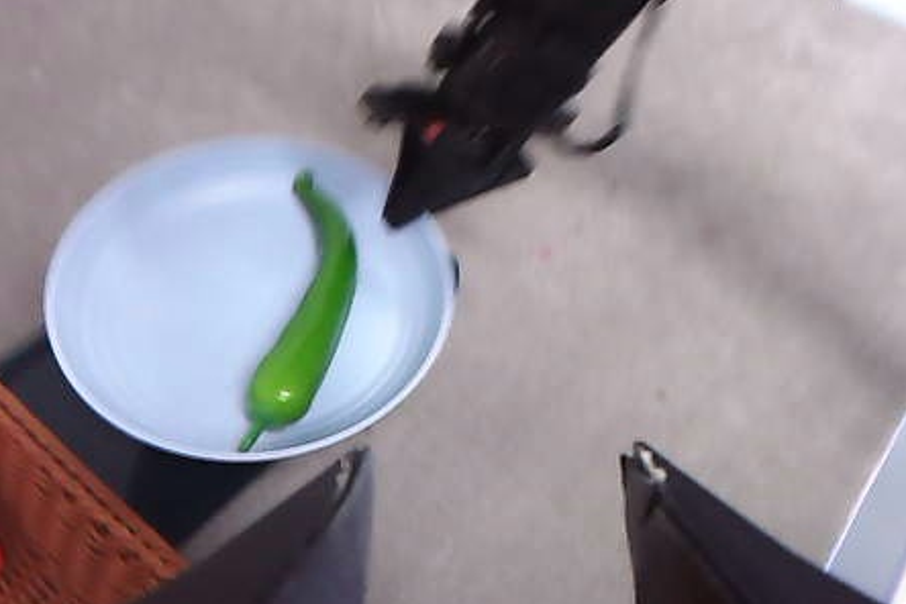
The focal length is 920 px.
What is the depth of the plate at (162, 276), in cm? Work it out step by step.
Actual size ≈ 23.9 cm
Edge pixels: (43, 299), (454, 299)
Size in pixels = 454 − 43 = 411 px
Depth = focal length × actual size / size in pixels = 920 × 23.9 / 411 = 53.5 cm
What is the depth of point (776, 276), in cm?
64.6
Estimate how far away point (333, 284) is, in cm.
58.1
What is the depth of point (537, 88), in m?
0.460
